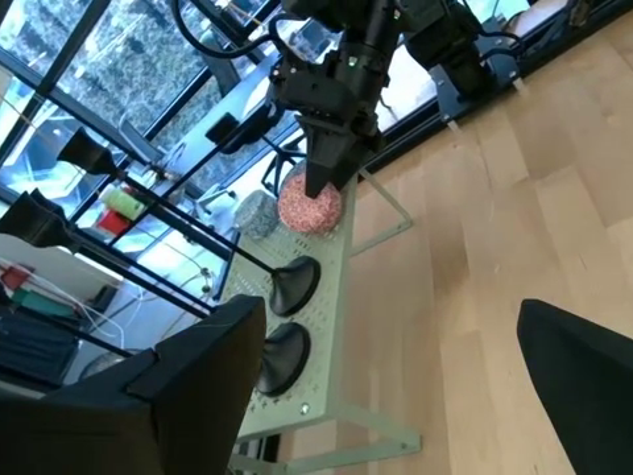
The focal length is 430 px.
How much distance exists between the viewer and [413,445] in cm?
38.7

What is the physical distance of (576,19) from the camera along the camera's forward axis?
53.8 centimetres

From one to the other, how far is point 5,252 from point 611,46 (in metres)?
4.900

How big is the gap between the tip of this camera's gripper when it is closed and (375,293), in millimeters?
468

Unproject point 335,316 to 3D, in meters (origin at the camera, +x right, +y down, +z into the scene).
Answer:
(0.017, 0.069, 0.375)

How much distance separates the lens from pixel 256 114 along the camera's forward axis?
6.479ft

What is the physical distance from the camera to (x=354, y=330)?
1.827ft

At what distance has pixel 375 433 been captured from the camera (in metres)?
0.441

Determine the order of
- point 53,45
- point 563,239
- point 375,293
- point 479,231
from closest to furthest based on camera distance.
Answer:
1. point 563,239
2. point 479,231
3. point 375,293
4. point 53,45

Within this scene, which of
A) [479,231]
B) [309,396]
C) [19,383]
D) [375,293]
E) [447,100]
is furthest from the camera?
[19,383]

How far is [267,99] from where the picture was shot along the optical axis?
6.312 ft

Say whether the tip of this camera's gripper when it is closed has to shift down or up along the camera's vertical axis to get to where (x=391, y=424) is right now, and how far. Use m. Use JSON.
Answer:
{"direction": "down", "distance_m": 0.144}

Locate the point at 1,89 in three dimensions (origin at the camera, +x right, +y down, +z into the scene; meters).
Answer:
(-2.537, -1.201, 3.658)

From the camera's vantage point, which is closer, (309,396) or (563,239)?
(309,396)

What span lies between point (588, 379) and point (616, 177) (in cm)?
42.0

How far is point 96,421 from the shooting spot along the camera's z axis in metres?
0.050

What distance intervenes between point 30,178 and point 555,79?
452.3 centimetres

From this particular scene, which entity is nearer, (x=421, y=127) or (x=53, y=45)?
(x=421, y=127)

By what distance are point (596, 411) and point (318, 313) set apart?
0.328 metres

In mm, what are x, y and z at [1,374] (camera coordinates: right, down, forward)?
(-2129, 929, 3047)

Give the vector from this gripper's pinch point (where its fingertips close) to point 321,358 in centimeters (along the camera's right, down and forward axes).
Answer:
(-1.5, 8.1, 24.8)

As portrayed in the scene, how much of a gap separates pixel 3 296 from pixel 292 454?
34.1 cm

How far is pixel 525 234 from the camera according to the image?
17.48 inches

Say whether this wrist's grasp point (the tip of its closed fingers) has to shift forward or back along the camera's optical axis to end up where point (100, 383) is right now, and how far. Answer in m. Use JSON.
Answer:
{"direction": "back", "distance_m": 0.043}

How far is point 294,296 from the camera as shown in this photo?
42.3 centimetres

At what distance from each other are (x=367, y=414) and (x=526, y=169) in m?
0.343

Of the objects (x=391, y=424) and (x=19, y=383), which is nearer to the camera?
(x=391, y=424)
